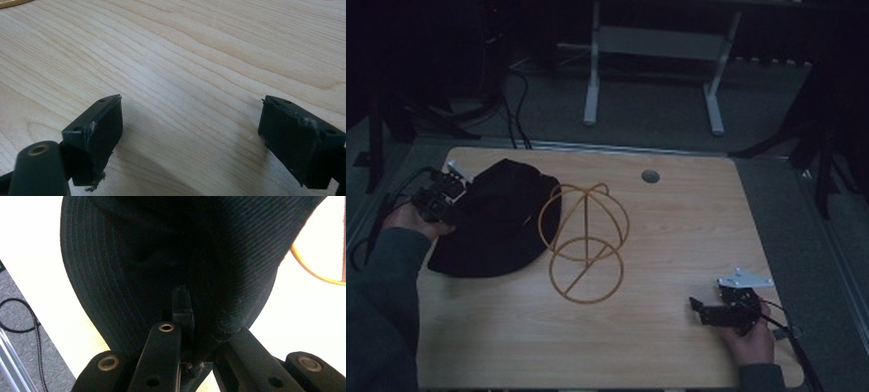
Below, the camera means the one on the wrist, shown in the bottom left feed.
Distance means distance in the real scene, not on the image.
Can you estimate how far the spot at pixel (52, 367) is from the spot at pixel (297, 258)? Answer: 103.7 cm
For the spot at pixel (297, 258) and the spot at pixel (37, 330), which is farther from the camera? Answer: The spot at pixel (37, 330).
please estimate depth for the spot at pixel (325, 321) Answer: Approximately 22.0 cm.
